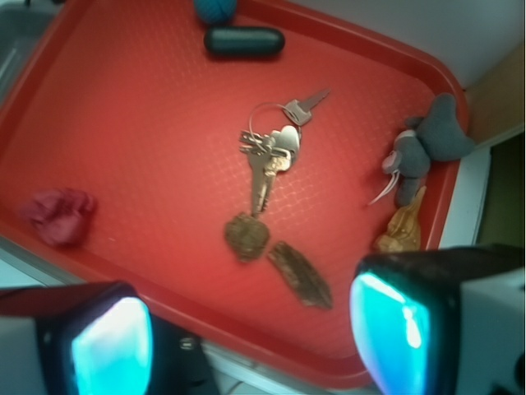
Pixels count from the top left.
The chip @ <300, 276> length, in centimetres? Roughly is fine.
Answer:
close to 6 cm
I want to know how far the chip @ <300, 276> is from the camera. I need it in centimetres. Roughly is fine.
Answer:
Depth: 21 cm.
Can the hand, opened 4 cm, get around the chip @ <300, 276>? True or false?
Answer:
True.
